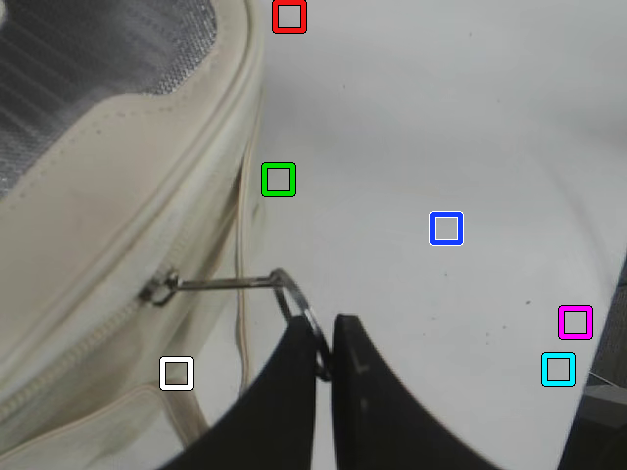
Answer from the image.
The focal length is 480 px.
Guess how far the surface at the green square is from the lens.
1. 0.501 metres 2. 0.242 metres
2
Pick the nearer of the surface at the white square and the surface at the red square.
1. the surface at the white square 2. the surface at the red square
1
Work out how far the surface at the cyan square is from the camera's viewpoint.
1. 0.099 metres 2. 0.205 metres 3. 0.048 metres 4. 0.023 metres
2
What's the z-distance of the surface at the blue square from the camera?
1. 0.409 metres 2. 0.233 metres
2
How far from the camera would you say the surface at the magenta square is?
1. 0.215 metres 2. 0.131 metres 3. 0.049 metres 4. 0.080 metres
1
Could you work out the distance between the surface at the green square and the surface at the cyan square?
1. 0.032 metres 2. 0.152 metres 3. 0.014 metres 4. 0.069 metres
2
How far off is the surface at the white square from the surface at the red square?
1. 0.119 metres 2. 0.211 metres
2
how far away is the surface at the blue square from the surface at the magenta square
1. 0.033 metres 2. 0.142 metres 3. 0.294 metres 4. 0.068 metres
4
